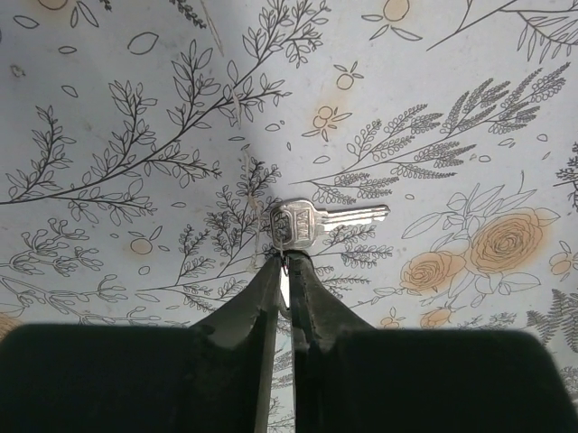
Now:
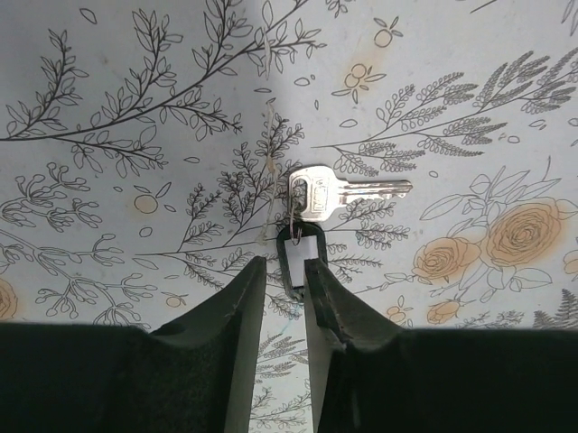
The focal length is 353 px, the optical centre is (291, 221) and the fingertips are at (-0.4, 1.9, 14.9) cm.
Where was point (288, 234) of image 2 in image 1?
[276, 262]
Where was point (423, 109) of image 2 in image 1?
[391, 140]
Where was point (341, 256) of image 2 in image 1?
[330, 277]
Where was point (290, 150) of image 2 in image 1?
[269, 188]
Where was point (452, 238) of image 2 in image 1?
[436, 252]
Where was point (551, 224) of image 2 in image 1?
[532, 231]
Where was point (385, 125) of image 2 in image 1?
[357, 158]
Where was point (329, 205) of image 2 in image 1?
[312, 233]
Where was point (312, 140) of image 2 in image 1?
[288, 177]
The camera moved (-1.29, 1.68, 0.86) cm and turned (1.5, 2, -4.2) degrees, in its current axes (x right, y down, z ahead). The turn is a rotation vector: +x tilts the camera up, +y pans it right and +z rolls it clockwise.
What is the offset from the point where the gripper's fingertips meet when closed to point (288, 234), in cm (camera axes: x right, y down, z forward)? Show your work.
Same point in image 1: (276, 262)
Lens distortion: small
Corrected for the turn = (276, 262) rotated by (-1.5, -2, 4.2) degrees = (260, 270)
Disparity in y = 270 - 234 = 36 px
Pixels from centre = 270 - 221 = 49 px
Depth = (focal length * move down - pixels from centre * move ahead) / disparity = (353 * 1.68 - 49 * 0.86) / 36 = (593.04 - 42.14) / 36 = 550.9 / 36 = 15.3 cm
Right of the camera = (x - centre x) * depth / focal length = (288 - 291) * 15.3 / 353 = -0.1 cm
Down from the camera = (y - centre y) * depth / focal length = (234 - 221) * 15.3 / 353 = 0.6 cm
From the fingertips = (right, down, depth) - fingertips = (-0.1, 0.6, 15.3) - (-0.4, 1.9, 14.9) = (0.3, -1.3, 0.4) cm
Between the fingers? maybe
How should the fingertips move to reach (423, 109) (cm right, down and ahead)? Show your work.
Same point in image 1: (391, 140)
Lens distortion: small
Corrected for the turn = (391, 140) rotated by (-1.5, -2, 4.2) degrees = (383, 157)
Disparity in y = 157 - 109 = 48 px
Pixels from centre = 157 - 221 = -64 px
Depth = (focal length * move down - pixels from centre * move ahead) / disparity = (353 * 1.68 - (-64) * 0.86) / 48 = (593.04 - (-55.04)) / 48 = 648.08 / 48 = 13.5 cm
Right of the camera = (x - centre x) * depth / focal length = (423 - 291) * 13.5 / 353 = 5.0 cm
Down from the camera = (y - centre y) * depth / focal length = (109 - 221) * 13.5 / 353 = -4.3 cm
From the fingertips = (right, down, depth) - fingertips = (5.0, -4.3, 13.5) - (-0.4, 1.9, 14.9) = (5.4, -6.2, -1.4) cm
Between the fingers? no
